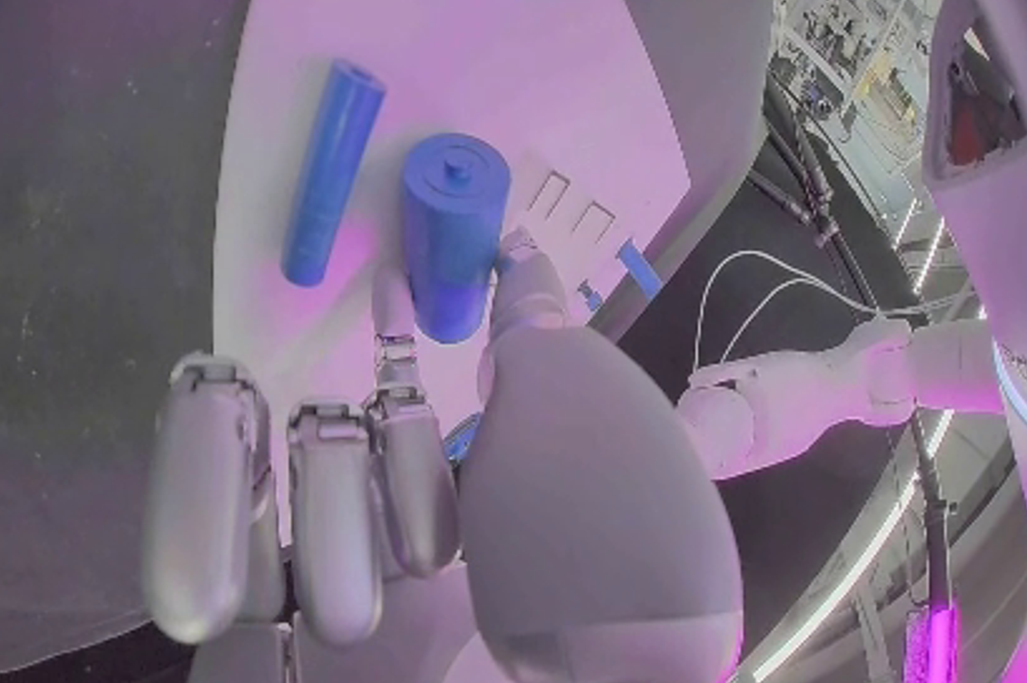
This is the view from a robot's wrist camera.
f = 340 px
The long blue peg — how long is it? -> 48 mm.
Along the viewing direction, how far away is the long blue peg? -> 72 mm.
